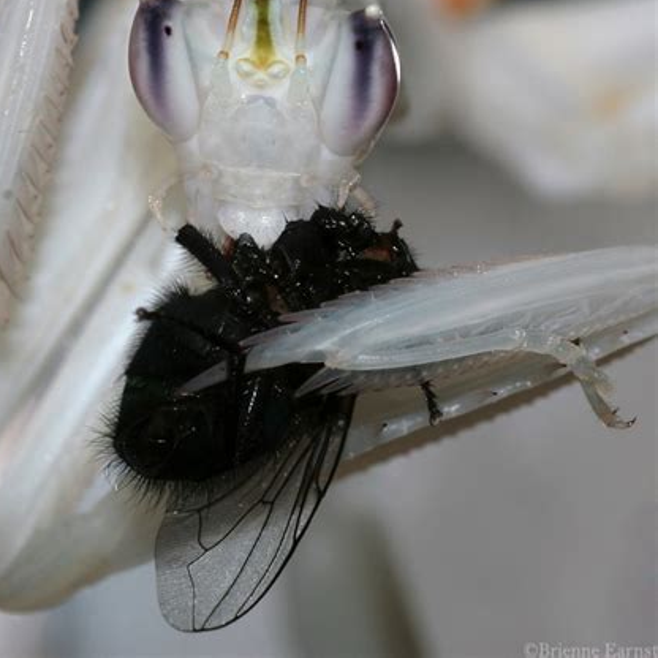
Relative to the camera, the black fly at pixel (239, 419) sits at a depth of 2.3 inches.
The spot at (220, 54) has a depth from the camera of 2.5 inches.
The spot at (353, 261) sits 2.4 inches from the camera.
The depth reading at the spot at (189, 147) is 2.5 inches.
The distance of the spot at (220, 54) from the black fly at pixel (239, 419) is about 0.4 inches.
